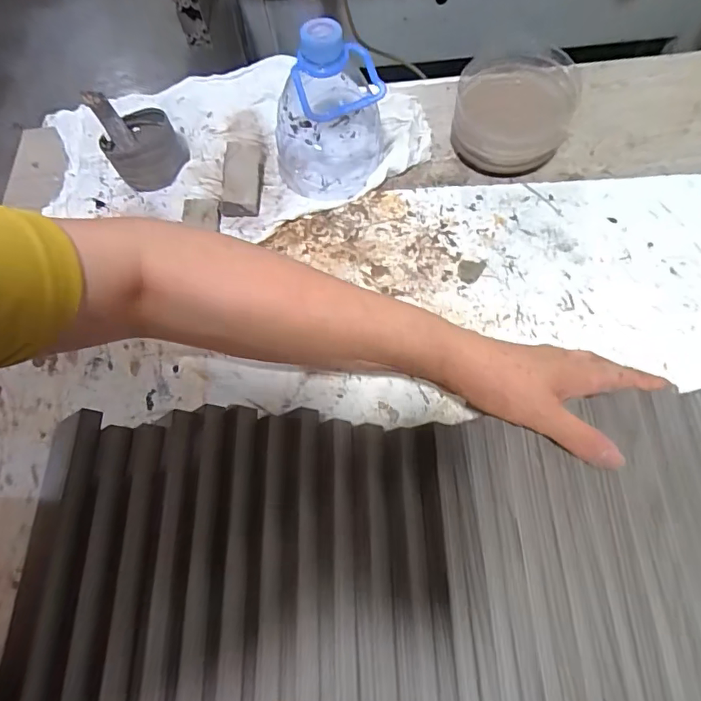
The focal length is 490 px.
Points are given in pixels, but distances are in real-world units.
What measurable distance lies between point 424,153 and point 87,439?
1.264 ft

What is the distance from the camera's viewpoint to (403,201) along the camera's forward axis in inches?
17.78

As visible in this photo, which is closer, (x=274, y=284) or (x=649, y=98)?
(x=274, y=284)

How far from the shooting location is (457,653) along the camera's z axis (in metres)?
0.270

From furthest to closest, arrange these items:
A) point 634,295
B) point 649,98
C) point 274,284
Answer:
point 649,98
point 634,295
point 274,284

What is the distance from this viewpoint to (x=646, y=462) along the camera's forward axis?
30.0 cm

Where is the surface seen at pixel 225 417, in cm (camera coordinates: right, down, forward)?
(-8.6, 4.6, 33.6)

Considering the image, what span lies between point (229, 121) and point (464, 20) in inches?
46.41

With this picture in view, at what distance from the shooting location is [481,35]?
4.534 ft

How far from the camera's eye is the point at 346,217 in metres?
0.448

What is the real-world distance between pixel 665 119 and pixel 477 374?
37.8 cm

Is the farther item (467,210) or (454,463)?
(467,210)

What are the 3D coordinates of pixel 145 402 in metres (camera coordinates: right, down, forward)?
(-0.164, 0.042, 0.389)

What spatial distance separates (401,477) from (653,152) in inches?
15.67

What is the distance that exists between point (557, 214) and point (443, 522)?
0.959 ft

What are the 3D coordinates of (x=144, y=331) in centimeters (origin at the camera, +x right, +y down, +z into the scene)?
(-13.2, -1.2, 31.1)

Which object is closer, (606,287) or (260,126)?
(606,287)

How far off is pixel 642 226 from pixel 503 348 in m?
0.219

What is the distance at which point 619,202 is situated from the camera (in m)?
0.432

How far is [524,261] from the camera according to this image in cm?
41.5

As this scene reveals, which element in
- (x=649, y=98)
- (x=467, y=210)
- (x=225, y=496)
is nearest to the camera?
(x=225, y=496)

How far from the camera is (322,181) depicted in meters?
0.459

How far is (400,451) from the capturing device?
0.313m
